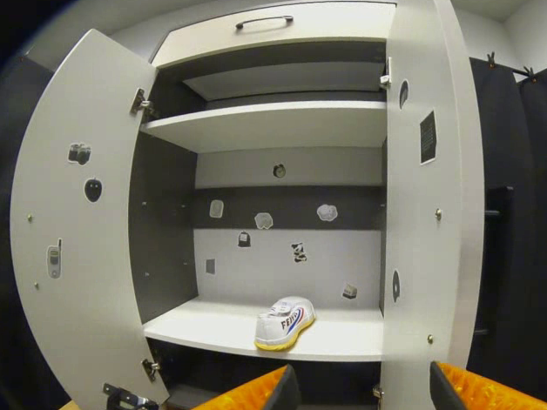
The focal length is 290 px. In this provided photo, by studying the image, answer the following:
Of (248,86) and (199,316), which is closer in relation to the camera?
(199,316)

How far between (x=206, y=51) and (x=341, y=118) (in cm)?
34.2

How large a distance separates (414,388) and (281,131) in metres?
0.568

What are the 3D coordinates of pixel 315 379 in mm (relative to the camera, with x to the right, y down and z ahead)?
(70, 475, 542)

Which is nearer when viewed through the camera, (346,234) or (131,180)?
(131,180)

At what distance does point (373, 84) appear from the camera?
24.88 inches

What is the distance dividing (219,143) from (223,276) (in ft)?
1.343

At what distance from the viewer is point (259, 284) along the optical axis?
742 millimetres

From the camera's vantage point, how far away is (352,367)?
0.575 meters

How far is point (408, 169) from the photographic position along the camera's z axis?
0.241m

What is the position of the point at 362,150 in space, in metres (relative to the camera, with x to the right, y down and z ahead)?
(0.228, -0.170, 0.695)

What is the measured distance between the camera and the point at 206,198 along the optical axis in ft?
2.600

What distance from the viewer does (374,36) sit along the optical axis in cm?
40.4

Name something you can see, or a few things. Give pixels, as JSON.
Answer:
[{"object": "handle", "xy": [265, 22]}]

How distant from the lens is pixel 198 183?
2.632 feet

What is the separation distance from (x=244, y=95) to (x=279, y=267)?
22.18 inches

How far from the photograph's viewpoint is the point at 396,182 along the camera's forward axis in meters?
0.297

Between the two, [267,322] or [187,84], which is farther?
[187,84]
